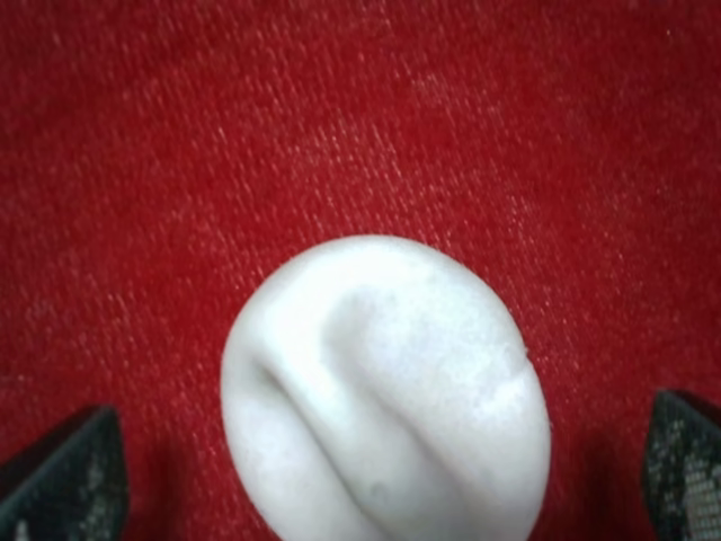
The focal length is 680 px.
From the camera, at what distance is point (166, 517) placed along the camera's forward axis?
0.519ft

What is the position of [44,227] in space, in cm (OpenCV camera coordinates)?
(-6.9, -1.0, 15.1)

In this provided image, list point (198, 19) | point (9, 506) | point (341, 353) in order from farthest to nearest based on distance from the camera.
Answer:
point (198, 19), point (341, 353), point (9, 506)

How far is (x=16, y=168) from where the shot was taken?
15.0 cm

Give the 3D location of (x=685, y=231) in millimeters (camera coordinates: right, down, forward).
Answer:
(71, -9, 153)

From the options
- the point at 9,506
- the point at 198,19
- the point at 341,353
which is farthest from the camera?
the point at 198,19

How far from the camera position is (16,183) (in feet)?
0.492

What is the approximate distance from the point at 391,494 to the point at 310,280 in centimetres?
4.1

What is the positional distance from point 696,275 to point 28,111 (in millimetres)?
150

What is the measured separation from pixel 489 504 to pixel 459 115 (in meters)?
0.080

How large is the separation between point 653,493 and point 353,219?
0.259 ft

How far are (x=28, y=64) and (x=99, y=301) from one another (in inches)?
2.06

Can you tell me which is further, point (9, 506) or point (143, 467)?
point (143, 467)

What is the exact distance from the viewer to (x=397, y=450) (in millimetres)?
124

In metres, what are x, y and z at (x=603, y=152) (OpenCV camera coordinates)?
(0.052, -0.026, 0.151)

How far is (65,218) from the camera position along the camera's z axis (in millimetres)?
151

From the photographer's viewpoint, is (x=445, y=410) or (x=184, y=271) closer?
(x=445, y=410)

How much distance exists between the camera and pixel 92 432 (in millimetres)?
98

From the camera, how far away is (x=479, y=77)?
14.9 centimetres

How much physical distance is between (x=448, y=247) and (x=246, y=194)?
0.152ft

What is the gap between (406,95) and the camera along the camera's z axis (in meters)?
0.149

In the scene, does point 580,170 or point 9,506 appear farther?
point 580,170

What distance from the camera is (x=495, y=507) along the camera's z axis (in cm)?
12.8
